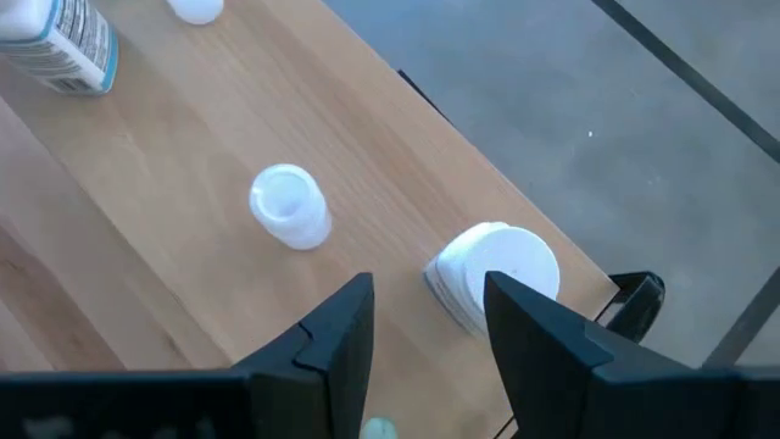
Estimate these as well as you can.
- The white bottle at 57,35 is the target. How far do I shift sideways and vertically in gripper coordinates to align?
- 0.189 m to the left, then 0.074 m up.
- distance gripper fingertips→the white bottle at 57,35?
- 0.241 m.
